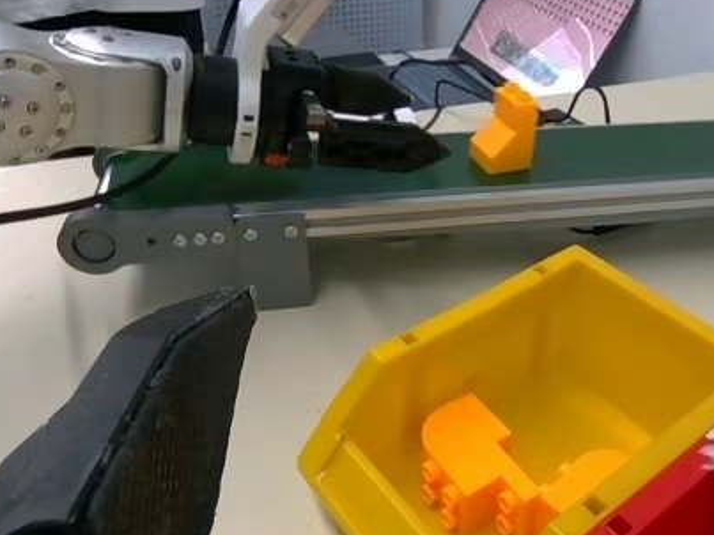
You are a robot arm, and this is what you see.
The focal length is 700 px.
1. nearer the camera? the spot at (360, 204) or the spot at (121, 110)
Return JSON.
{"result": "spot at (121, 110)"}
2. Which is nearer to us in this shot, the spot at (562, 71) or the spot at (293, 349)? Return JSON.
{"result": "spot at (293, 349)"}
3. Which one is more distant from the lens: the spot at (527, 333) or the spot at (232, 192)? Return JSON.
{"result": "spot at (232, 192)"}
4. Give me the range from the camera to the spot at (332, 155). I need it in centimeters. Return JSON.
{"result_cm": 39.1}
